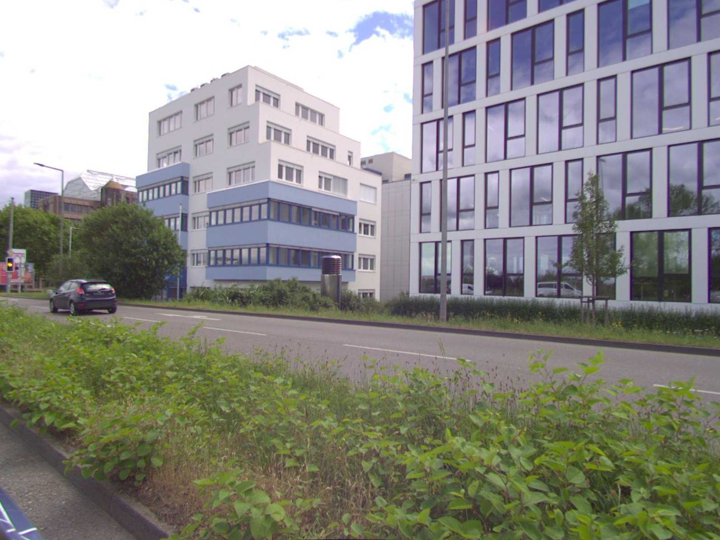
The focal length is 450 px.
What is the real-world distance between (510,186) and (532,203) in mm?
1453

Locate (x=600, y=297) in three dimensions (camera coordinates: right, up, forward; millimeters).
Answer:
(8899, -972, 16887)

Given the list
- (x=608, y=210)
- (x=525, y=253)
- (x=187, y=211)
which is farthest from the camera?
(x=187, y=211)

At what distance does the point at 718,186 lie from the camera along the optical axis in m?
18.4

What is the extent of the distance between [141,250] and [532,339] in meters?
22.2

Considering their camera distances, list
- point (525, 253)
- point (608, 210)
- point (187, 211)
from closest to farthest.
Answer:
point (608, 210) < point (525, 253) < point (187, 211)

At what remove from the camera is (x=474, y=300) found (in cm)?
2424

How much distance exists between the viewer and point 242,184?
4054 cm

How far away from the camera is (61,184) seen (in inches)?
1348

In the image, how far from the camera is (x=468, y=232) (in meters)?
24.8

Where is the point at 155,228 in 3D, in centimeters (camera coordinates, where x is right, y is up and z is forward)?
(-1235, 244, 2670)

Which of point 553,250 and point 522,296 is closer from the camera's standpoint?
point 522,296

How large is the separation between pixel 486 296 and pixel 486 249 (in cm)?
245

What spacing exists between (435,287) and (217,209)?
2403cm

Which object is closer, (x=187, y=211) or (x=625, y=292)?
(x=625, y=292)

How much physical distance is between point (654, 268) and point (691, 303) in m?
5.50

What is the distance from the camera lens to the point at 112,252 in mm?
26716

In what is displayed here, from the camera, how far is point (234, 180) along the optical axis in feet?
136

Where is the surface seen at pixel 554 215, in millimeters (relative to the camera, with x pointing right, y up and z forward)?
(9430, 2577, 22089)

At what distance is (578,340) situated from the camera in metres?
10.2

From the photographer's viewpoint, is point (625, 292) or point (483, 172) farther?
point (483, 172)

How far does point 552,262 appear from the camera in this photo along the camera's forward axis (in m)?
17.9

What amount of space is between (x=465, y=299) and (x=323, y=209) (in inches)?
817
